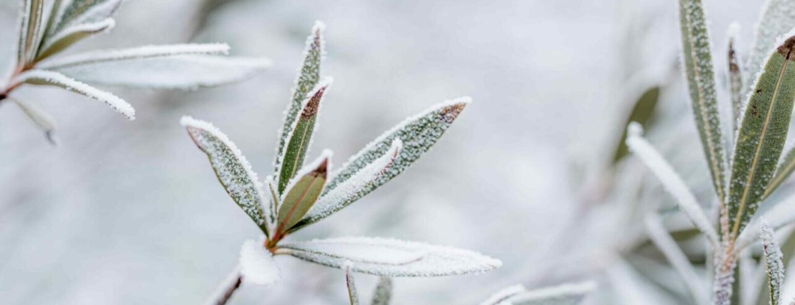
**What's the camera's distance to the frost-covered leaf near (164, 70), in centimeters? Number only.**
24.3

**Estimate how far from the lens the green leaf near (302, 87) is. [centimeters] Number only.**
22.3

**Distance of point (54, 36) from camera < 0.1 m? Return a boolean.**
False

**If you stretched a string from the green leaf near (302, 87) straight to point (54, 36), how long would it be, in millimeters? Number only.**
66

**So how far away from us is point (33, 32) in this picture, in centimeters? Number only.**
22.9

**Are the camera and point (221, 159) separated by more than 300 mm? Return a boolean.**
False

